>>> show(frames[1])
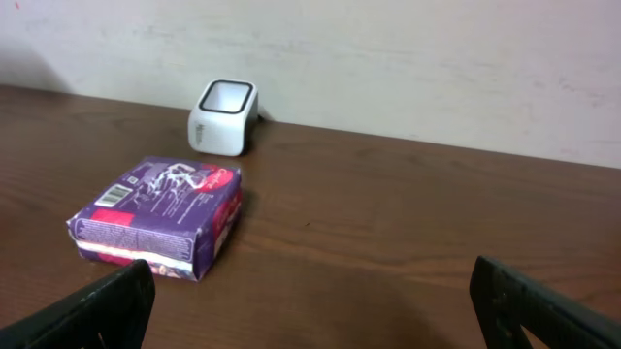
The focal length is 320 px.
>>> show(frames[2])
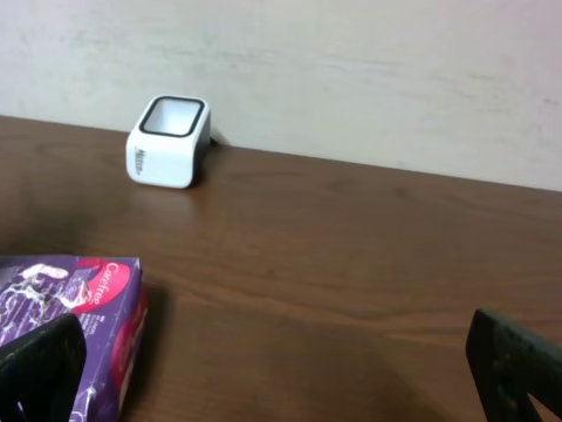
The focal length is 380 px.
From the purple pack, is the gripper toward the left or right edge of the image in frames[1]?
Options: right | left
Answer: right
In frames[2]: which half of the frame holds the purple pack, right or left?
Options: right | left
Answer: left
